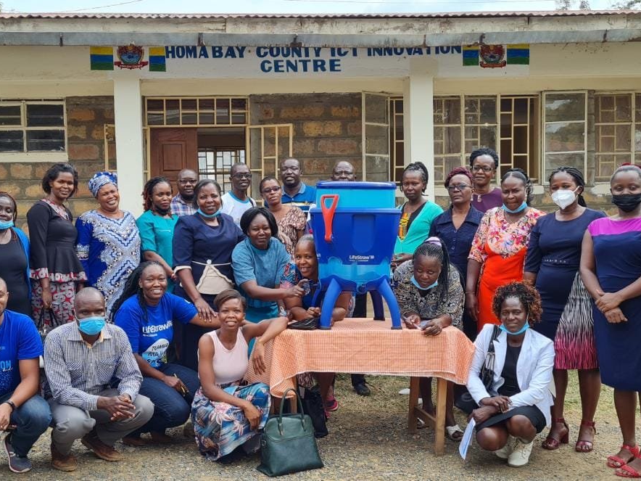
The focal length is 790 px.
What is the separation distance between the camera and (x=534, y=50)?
853 centimetres

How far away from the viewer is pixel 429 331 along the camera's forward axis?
4533 mm

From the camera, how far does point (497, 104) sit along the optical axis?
9.69 m

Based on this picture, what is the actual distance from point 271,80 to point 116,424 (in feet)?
16.9

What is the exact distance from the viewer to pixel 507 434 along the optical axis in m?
4.42

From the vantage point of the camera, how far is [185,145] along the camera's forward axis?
9.33m

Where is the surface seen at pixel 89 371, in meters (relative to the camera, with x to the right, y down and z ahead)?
(-1.31, 0.74, 4.43)

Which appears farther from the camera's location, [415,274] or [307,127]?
[307,127]

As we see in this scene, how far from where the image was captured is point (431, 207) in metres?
5.61

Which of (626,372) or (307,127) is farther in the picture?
(307,127)

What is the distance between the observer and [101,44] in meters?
7.65

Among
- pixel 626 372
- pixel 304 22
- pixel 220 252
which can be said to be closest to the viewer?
pixel 626 372

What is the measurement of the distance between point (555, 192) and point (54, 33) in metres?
5.17

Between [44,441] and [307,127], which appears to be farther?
[307,127]

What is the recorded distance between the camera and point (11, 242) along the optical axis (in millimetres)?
4915

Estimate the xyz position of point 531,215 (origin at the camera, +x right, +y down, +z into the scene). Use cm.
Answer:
(134, -16, 504)

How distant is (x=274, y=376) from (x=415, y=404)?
1130mm

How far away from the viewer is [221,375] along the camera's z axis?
4684 mm

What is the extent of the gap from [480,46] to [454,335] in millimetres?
4749

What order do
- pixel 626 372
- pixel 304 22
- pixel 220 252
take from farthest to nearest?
1. pixel 304 22
2. pixel 220 252
3. pixel 626 372

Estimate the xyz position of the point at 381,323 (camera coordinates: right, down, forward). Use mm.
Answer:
(374, 509, 4810)

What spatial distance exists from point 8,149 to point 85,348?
5.43 meters

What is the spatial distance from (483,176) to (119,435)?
310 centimetres
